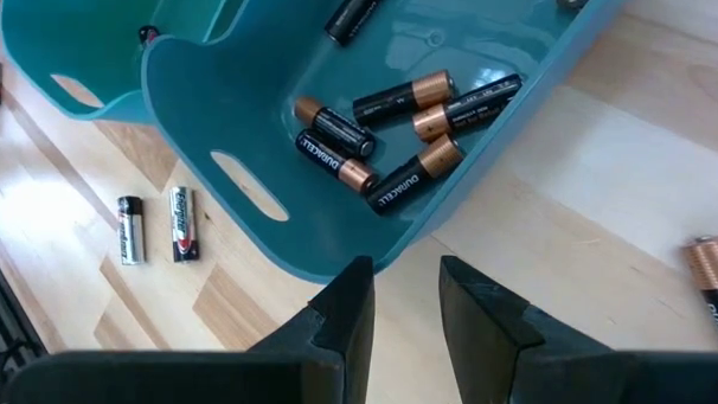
Which is nearer in depth, the point at [78, 97] or the point at [77, 269]? Answer in a sentence. -> That's the point at [78, 97].
How much distance separates the camera from the point at [66, 140]? Round it. Answer in a sentence. -> I'd estimate 0.34 meters.
Distance between the point at [601, 238] and the point at [120, 283] please
Round it. Tell me briefly. -> About 0.31 meters apart.
the point at [494, 119] vs the point at [120, 283], which is further away
Answer in a sentence. -> The more distant is the point at [120, 283].
In terms of depth, which comes first from the camera: the point at [601, 238] or the point at [229, 252]? Tell me briefly. -> Closer: the point at [601, 238]
